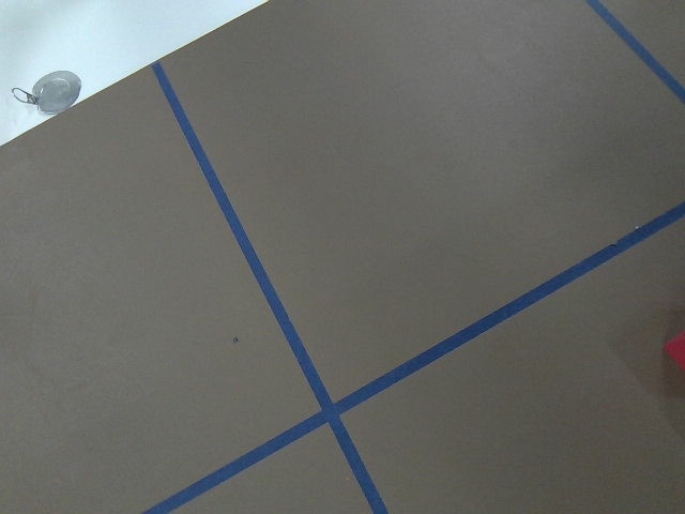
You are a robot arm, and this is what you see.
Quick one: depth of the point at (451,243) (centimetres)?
Roughly 42.7 centimetres
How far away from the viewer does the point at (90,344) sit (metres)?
Roughly 0.441 metres
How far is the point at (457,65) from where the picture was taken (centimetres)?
Roughly 47.7 centimetres
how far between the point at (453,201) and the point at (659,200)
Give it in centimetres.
Roughly 17.0 centimetres
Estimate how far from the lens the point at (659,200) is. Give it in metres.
Roughly 0.415 metres
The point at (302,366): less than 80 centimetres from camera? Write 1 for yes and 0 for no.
1
